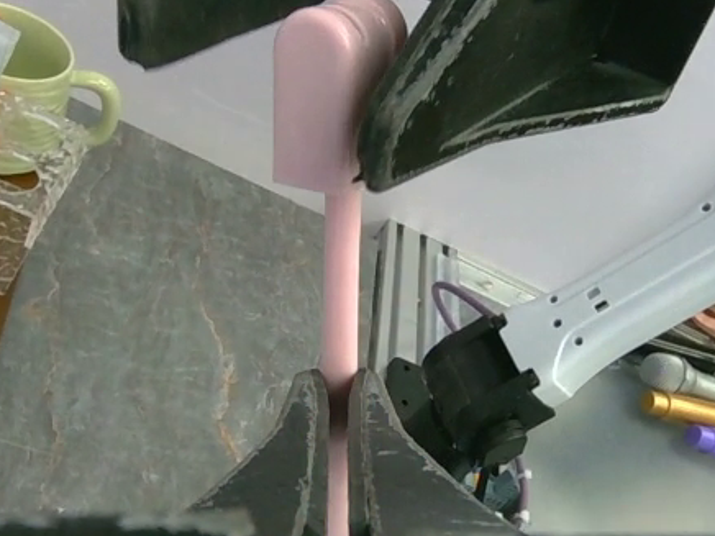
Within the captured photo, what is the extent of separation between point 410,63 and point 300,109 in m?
0.019

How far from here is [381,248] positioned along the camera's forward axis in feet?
2.491

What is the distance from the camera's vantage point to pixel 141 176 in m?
0.650

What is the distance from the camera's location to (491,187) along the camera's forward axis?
2.529ft

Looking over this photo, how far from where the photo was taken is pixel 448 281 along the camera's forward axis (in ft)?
2.522

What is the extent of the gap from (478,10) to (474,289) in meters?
0.705

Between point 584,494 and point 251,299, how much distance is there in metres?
0.353

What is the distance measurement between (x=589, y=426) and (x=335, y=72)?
688 millimetres

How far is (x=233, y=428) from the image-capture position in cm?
51.4

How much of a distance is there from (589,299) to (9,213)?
1.343ft

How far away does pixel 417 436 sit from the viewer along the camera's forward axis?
0.519 metres

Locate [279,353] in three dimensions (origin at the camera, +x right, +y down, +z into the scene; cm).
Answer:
(-6.5, 7.1, 58.8)

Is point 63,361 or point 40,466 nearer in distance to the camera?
point 40,466

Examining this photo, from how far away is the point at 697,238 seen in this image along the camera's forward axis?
0.440 metres

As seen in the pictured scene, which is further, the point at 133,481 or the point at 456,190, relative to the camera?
the point at 456,190

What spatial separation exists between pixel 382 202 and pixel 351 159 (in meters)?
0.686

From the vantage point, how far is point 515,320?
0.481 m

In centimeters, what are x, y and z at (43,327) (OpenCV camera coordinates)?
(-22.1, 4.2, 49.4)

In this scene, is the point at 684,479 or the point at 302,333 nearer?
the point at 302,333

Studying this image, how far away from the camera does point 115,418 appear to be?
0.474m

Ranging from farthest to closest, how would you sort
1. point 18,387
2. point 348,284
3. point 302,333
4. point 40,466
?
point 302,333
point 18,387
point 40,466
point 348,284

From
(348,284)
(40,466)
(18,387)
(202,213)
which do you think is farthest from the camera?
(202,213)

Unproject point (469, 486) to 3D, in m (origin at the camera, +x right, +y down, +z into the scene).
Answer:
(0.084, 0.164, 0.526)
